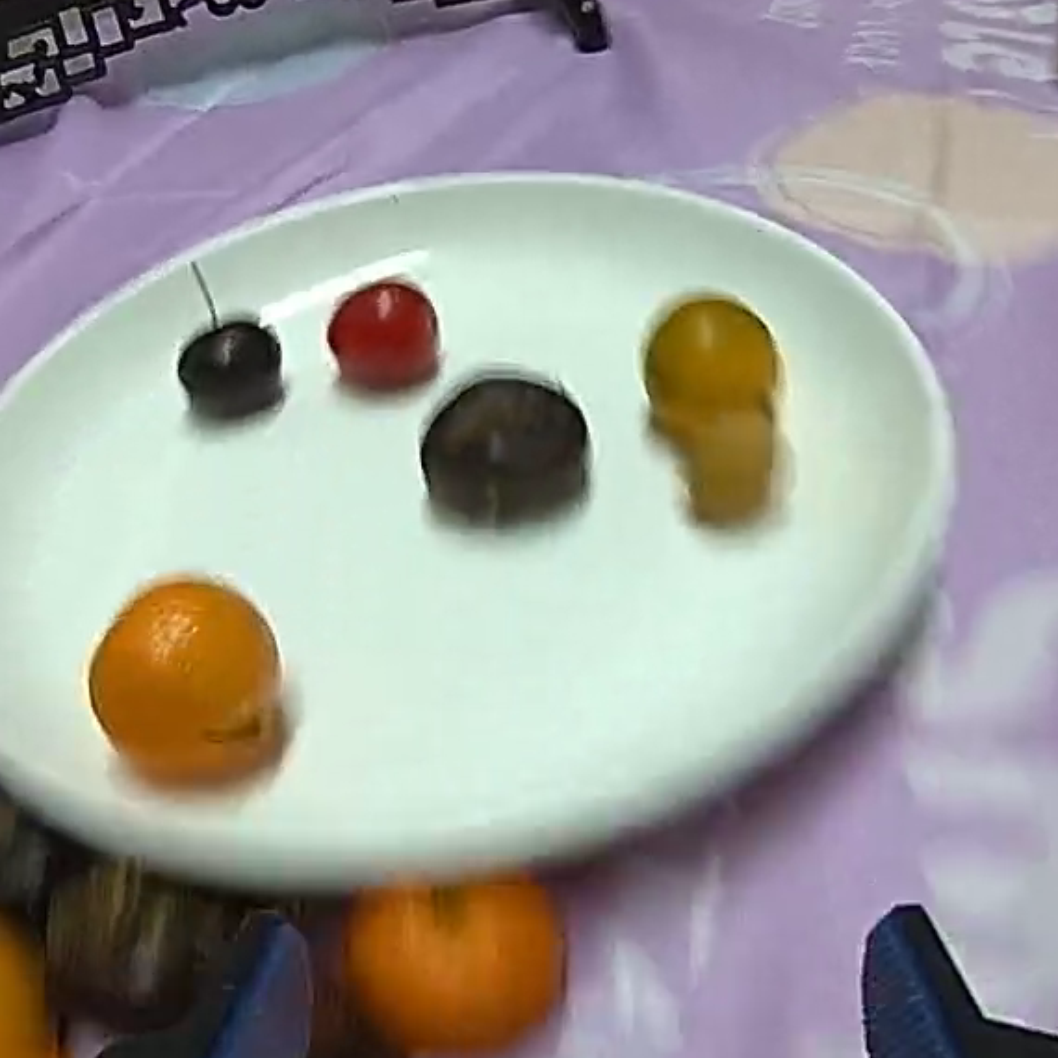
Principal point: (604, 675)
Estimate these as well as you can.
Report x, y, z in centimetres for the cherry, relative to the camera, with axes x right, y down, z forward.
(-10.3, -7.9, 30.7)
